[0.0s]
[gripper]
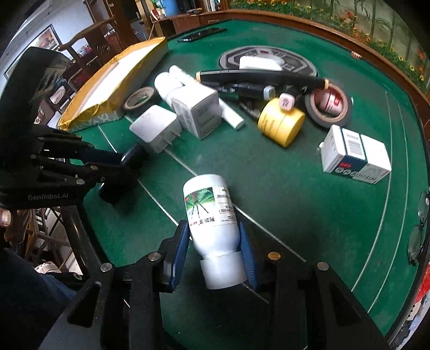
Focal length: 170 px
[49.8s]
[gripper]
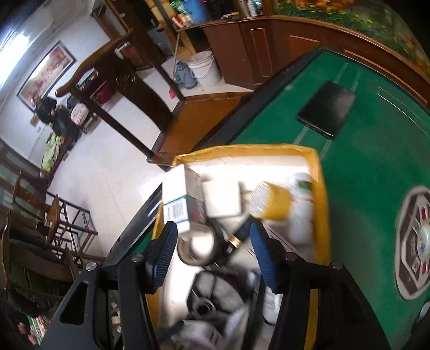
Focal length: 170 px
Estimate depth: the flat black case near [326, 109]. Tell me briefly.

Roughly 218 millimeters.

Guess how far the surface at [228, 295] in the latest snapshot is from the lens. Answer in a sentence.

The surface at [228, 295] in the latest snapshot sits about 136 millimeters away.

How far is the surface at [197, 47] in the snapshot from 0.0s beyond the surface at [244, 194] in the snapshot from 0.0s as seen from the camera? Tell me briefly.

About 173 millimeters.

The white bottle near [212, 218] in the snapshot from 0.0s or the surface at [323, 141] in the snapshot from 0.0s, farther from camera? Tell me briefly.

Probably the surface at [323, 141] in the snapshot from 0.0s.

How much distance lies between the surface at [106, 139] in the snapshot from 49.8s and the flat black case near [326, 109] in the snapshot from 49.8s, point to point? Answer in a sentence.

I get 2605 millimeters.

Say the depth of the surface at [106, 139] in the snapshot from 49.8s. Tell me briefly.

2037 millimeters or so.

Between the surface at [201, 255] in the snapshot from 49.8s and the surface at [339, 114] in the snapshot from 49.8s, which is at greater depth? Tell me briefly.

The surface at [339, 114] in the snapshot from 49.8s, I'd say.

